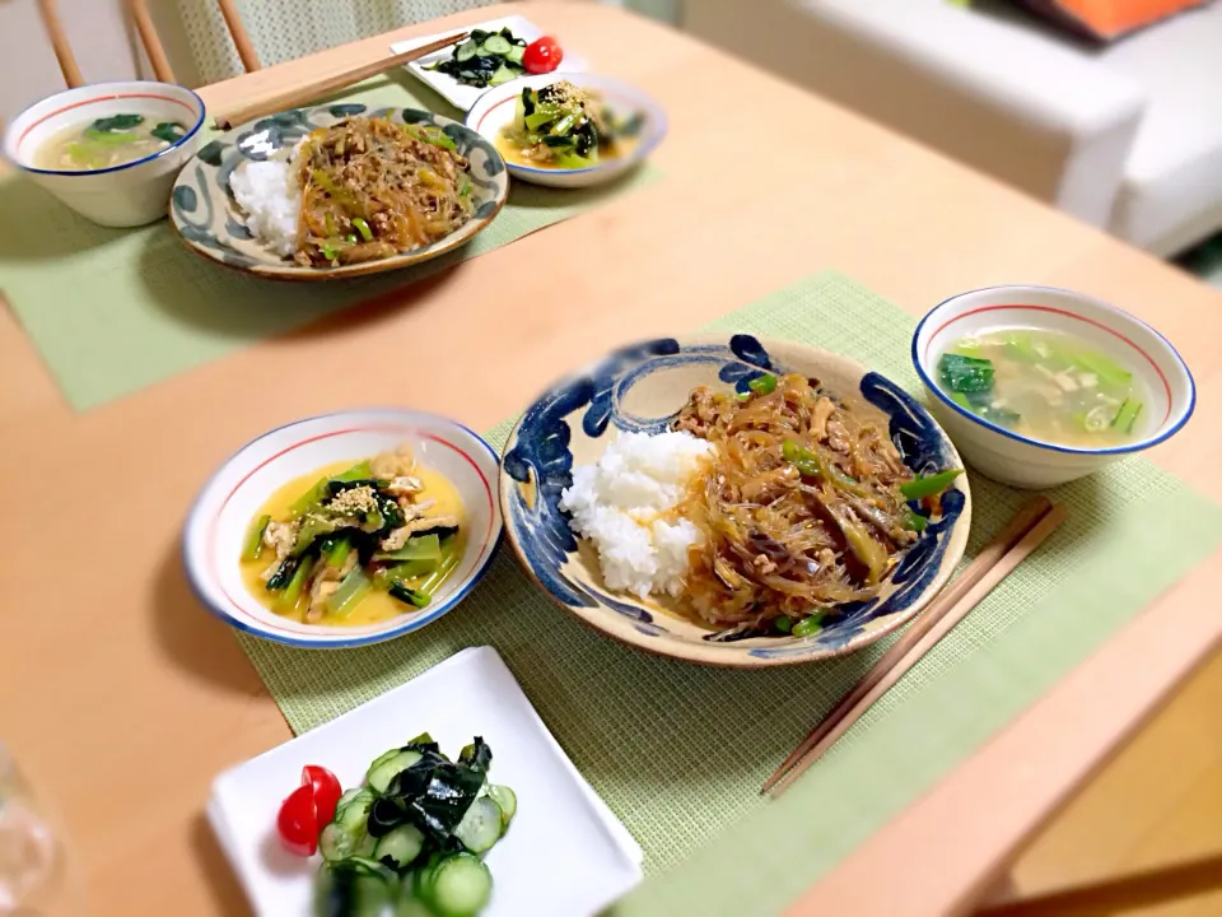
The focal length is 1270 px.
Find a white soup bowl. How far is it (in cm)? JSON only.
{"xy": [1071, 321], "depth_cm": 68.5}
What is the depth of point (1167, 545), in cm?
62.6
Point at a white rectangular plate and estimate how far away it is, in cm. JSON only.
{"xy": [472, 92], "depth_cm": 97.0}
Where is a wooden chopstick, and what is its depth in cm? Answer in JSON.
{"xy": [926, 632], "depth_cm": 58.1}
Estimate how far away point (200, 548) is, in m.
0.582
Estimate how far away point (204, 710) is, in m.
0.565
